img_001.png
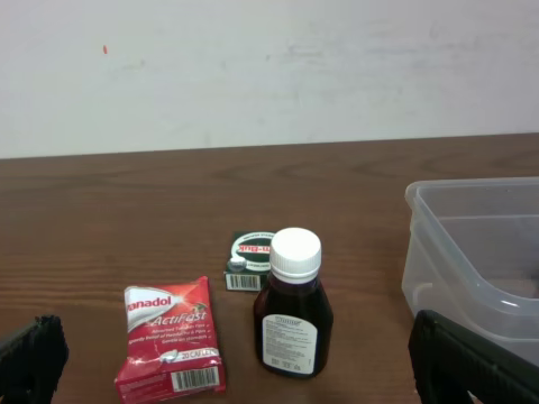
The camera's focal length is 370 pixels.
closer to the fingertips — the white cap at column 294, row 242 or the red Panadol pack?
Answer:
the white cap
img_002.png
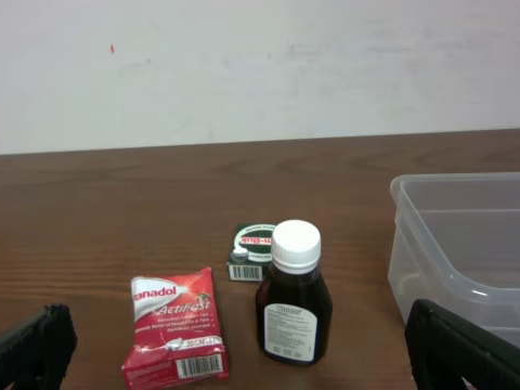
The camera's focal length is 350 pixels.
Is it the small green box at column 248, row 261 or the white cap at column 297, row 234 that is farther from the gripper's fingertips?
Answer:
the small green box
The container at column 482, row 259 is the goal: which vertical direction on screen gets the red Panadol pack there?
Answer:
up
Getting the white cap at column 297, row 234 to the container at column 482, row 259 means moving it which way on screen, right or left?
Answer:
right
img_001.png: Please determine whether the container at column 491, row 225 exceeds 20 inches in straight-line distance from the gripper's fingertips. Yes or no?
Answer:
no
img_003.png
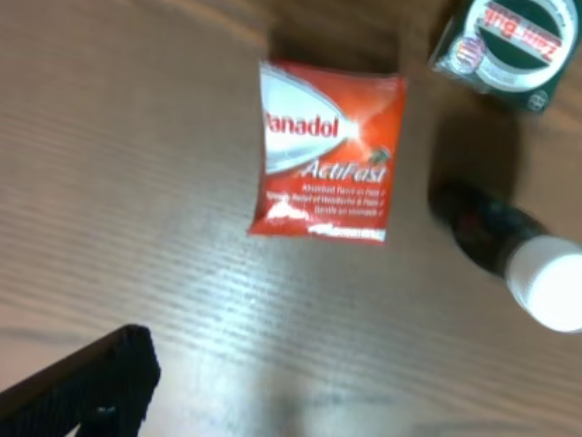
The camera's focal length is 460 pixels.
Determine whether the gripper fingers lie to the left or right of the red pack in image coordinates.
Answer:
right
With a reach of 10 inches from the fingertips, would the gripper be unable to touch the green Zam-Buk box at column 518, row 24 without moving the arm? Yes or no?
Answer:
no
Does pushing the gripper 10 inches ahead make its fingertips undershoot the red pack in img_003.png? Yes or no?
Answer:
no
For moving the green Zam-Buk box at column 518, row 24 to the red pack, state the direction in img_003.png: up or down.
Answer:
down
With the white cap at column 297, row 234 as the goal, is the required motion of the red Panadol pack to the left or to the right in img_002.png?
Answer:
right
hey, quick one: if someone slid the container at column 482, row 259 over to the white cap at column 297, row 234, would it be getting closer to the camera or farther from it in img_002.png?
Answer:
closer
